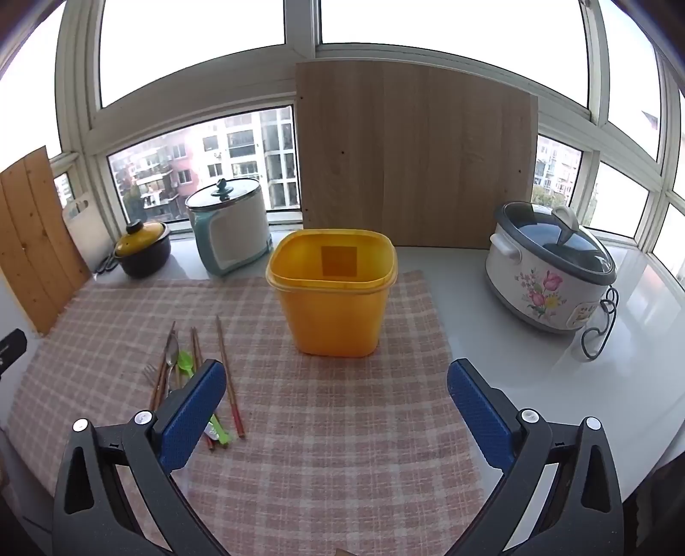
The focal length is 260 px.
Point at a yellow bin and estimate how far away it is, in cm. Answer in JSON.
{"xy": [334, 295], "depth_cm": 26.7}
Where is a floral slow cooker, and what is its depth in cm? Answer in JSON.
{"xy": [552, 274], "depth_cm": 29.1}
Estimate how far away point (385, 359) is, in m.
0.350
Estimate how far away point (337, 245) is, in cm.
35.7
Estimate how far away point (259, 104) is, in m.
0.472
